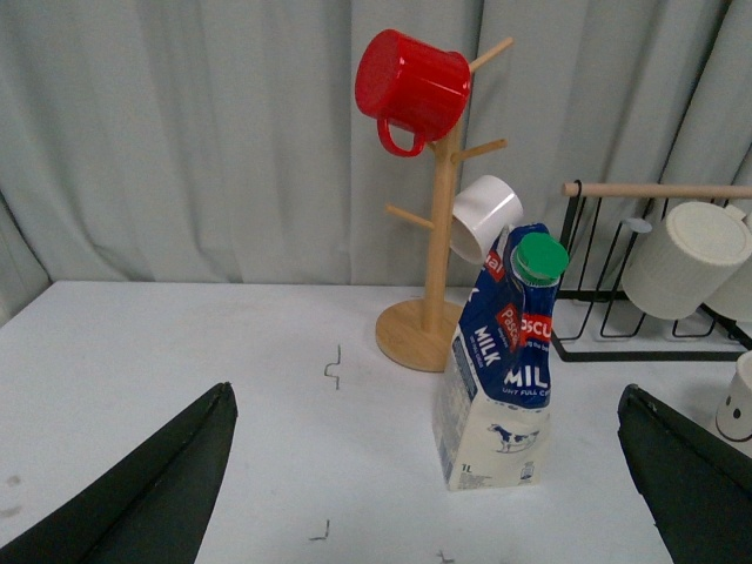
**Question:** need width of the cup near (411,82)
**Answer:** 9.0 cm

